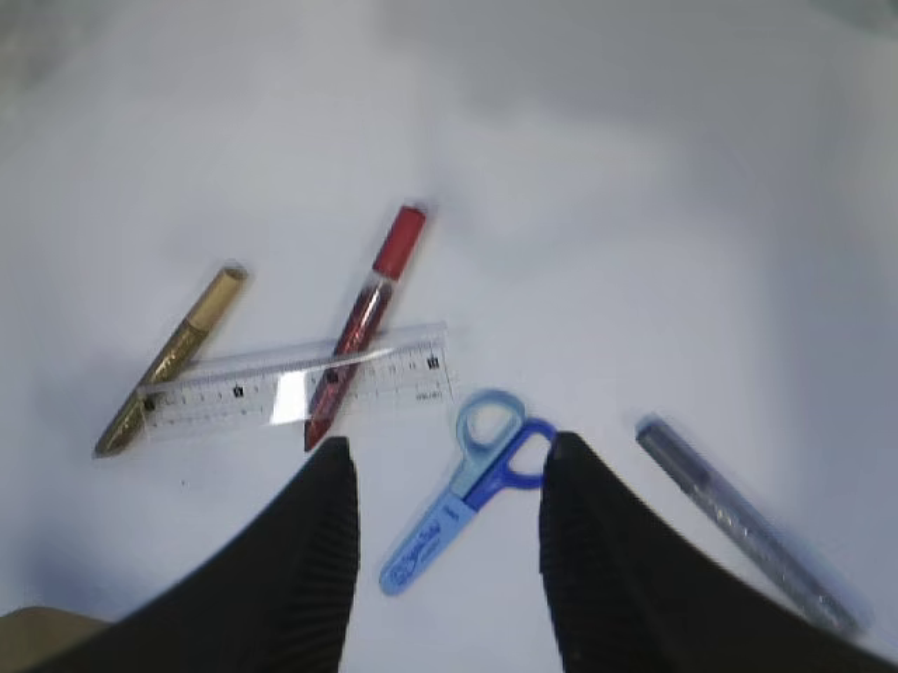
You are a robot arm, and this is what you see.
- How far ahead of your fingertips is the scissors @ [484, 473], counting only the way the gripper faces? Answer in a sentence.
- In the gripper's forward direction, the gap from the tips to the scissors @ [484, 473] measures 16.3 cm.
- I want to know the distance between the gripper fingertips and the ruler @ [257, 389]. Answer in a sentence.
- Measured from the fingertips, the ruler @ [257, 389] is 23.3 cm away.
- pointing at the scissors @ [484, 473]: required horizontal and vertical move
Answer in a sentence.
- The alignment correction needed for the scissors @ [484, 473] in the gripper's own frame is 2.2 cm right and 13.1 cm down.
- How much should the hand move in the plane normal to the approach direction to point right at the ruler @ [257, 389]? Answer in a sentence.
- The sideways and vertical offset from the gripper's axis to the ruler @ [257, 389] is 8.7 cm left and 10.0 cm down.
